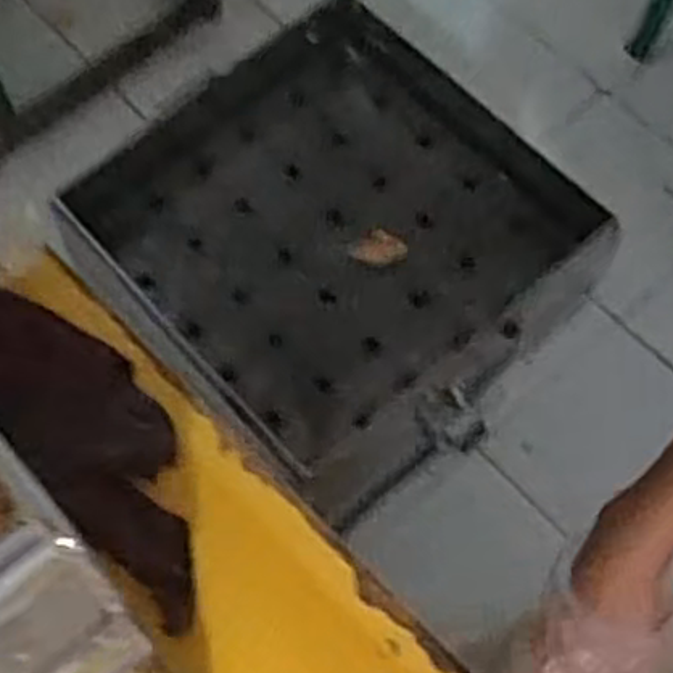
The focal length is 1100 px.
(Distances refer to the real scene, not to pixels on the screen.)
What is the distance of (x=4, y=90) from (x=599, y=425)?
105.8cm

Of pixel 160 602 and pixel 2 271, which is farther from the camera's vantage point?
pixel 2 271

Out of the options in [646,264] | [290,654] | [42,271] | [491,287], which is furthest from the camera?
[646,264]

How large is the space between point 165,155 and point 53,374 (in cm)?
43.0

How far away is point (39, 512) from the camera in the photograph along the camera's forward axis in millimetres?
308

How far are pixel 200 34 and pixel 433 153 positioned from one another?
35.36 inches

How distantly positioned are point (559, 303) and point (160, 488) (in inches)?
18.15

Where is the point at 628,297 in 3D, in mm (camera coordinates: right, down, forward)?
(470, -64, 1814)

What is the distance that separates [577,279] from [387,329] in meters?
0.188

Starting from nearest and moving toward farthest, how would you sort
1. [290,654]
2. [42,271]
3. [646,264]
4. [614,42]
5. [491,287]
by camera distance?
[290,654], [42,271], [491,287], [646,264], [614,42]

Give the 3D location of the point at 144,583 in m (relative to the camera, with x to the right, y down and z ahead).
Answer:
(-0.138, 0.177, 0.782)

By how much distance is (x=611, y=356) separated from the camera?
1.654 meters

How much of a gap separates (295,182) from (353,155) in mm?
69

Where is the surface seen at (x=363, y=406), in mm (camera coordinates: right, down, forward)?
(25, 67, 1059)

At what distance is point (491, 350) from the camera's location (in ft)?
3.409

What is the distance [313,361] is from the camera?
109.3 centimetres

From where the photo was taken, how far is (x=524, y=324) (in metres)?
1.058

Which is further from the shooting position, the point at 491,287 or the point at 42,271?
the point at 491,287

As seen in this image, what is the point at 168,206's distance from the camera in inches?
46.04

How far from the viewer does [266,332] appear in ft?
3.674

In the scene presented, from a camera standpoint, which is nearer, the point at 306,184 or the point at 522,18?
the point at 306,184

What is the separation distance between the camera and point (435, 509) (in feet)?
5.228

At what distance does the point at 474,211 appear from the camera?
1.158m
